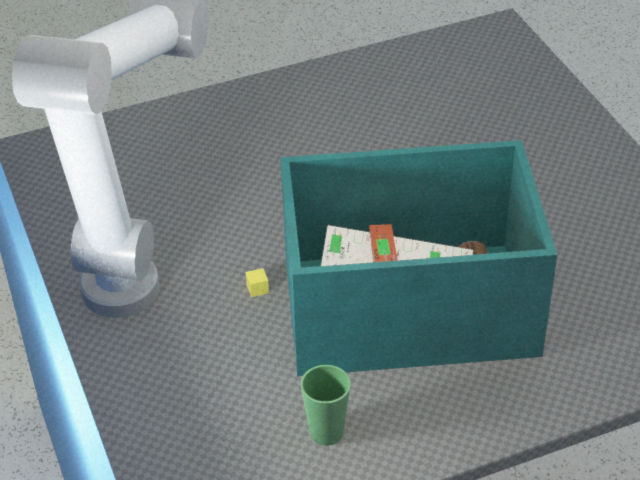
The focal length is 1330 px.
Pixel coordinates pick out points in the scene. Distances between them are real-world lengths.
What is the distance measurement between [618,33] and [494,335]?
86.68 inches

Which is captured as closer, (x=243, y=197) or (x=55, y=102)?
(x=55, y=102)

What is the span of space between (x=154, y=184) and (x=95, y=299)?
12.75 inches

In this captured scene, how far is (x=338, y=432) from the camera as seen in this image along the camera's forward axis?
191.8 centimetres

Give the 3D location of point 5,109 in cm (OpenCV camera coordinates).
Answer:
(-89.0, -36.9, 376.0)

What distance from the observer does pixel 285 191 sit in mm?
2009

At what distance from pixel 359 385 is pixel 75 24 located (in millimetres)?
2369

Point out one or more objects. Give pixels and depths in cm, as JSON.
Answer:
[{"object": "cup", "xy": [326, 402], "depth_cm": 185.2}]

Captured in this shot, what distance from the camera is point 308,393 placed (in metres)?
1.91

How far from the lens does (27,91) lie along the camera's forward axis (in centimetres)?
176.4

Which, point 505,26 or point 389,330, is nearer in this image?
point 389,330

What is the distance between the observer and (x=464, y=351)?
2025 millimetres

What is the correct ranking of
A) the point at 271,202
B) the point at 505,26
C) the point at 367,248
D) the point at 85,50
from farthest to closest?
the point at 505,26 → the point at 271,202 → the point at 367,248 → the point at 85,50

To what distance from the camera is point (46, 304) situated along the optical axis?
1892 mm

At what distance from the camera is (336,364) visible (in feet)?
6.63

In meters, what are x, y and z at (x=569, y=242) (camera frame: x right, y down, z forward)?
(0.420, 0.004, 2.234)

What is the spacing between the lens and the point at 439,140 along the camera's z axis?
243.6cm

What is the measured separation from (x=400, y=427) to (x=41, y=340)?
57.1cm
